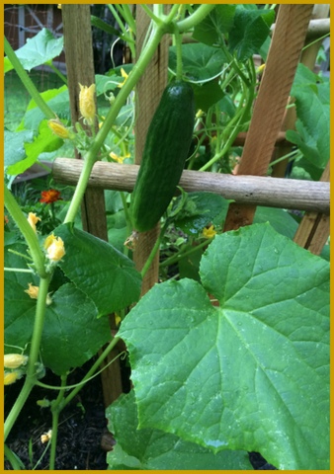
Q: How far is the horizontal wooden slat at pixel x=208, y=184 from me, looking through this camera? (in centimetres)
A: 83.3
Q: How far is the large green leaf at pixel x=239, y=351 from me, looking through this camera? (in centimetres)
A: 66.2
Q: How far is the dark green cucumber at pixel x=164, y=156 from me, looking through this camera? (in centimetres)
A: 75.1
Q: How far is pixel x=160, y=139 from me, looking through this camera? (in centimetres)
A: 74.6
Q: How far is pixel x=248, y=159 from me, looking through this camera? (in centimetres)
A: 88.6
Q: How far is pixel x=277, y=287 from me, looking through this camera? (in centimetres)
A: 69.4
